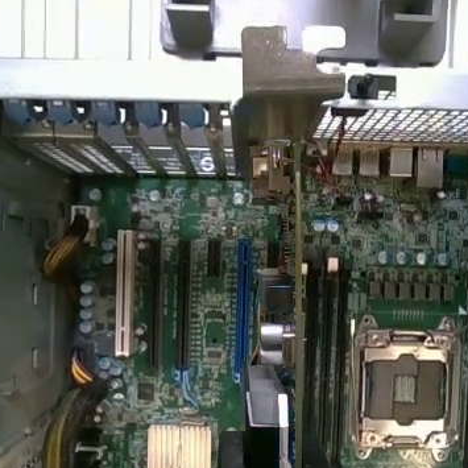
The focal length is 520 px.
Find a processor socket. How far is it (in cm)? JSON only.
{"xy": [406, 375], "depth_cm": 36.3}
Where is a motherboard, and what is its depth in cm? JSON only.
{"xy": [421, 270], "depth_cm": 36.1}
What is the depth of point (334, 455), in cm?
36.5
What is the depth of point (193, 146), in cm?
27.6
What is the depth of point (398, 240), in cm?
36.0
